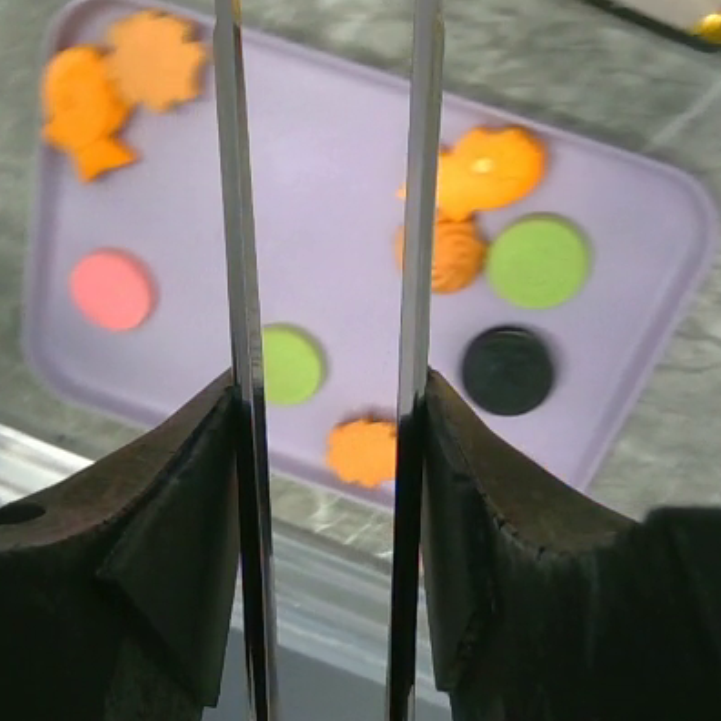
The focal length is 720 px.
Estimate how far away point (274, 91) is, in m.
0.318
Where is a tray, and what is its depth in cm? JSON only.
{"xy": [330, 117], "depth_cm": 31.9}
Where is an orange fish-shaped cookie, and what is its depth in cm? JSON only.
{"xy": [86, 111], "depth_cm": 31.8}
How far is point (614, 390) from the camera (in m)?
0.350
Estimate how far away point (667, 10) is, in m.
0.274
